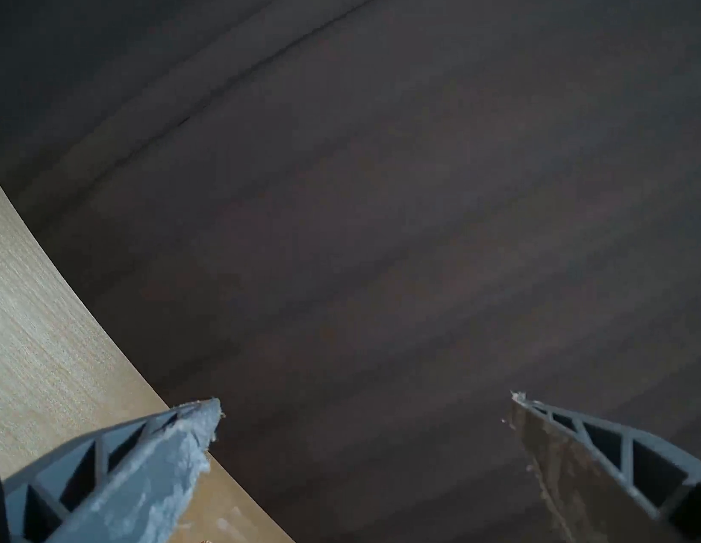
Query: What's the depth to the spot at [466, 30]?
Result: about 0.711 m
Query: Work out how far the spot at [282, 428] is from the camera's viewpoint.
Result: about 0.960 m
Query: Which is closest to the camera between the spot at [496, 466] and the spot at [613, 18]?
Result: the spot at [613, 18]
